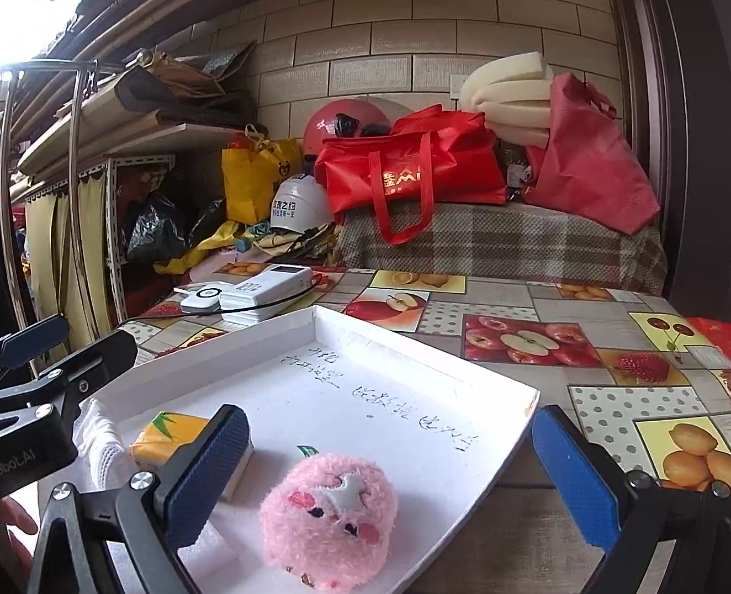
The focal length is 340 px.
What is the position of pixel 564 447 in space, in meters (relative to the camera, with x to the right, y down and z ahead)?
(0.057, 0.043, 0.079)

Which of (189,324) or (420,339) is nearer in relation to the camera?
(420,339)

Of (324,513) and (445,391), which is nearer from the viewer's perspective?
(324,513)

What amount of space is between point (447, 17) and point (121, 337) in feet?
3.872

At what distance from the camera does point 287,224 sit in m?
0.869

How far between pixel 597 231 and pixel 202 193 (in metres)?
1.260

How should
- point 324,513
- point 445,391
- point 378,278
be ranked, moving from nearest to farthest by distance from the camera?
point 324,513, point 445,391, point 378,278

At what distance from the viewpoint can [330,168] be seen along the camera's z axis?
71.8 centimetres

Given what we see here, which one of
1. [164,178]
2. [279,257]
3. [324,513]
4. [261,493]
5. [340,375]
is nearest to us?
[324,513]

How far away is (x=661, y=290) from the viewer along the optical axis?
0.535 meters

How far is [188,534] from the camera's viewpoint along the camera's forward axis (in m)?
0.062

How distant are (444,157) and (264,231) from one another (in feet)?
1.720

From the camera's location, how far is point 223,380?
0.296 meters

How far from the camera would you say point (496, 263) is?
66.4 centimetres

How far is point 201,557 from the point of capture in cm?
11.7

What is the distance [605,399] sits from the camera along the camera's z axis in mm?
243

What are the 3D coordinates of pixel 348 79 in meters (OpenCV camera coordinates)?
(-0.069, -0.708, 0.945)

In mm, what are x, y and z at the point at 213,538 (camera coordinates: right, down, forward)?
(-80, 121, 128)

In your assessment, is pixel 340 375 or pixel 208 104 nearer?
pixel 340 375

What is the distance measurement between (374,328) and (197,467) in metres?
0.246

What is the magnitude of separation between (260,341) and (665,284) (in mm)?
808

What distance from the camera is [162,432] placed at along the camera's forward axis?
0.182 meters

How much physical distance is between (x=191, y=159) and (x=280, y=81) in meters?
0.441
